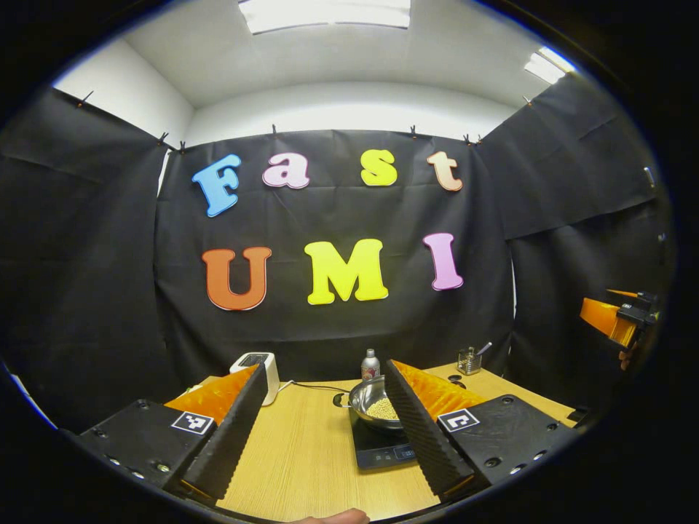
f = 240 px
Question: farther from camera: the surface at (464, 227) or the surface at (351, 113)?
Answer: The surface at (351, 113)

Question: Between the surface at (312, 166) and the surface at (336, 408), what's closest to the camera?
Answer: The surface at (336, 408)

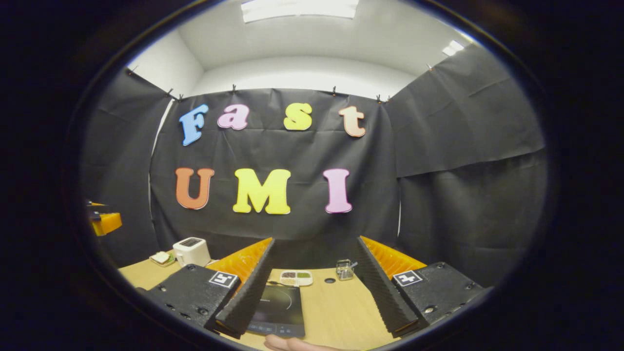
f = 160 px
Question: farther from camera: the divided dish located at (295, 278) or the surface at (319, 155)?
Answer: The surface at (319, 155)

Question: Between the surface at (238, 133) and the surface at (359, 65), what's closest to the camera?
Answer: The surface at (238, 133)

